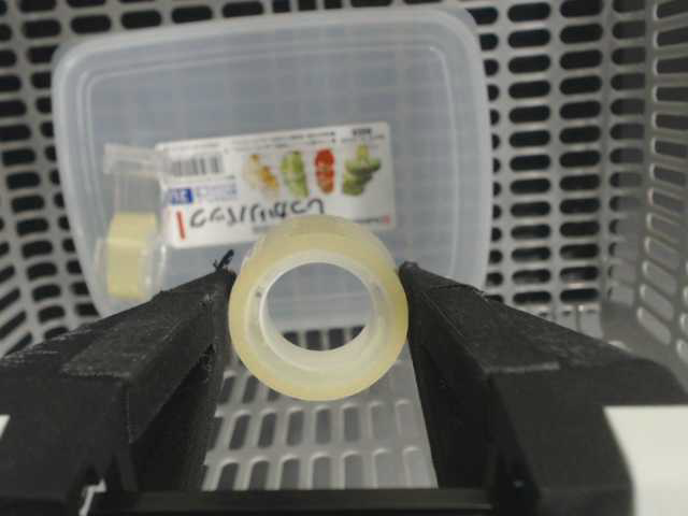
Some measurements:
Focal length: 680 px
Q: Give a pixel on a plastic box, and its distance along the optical axis in m. If something is missing from the image, reply "NOT_FOUND".
A: (270, 119), 0.33 metres
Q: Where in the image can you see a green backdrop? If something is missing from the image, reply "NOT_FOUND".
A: NOT_FOUND
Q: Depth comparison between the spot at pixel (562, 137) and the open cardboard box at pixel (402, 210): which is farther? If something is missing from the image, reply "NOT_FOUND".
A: NOT_FOUND
Q: Estimate the camera's range to the tape roll at pixel (319, 307). Report lengths in m. No need to be exact. Just the number. If something is missing from the image, reply "NOT_FOUND".
A: 0.36
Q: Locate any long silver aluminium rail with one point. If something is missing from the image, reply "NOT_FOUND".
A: NOT_FOUND
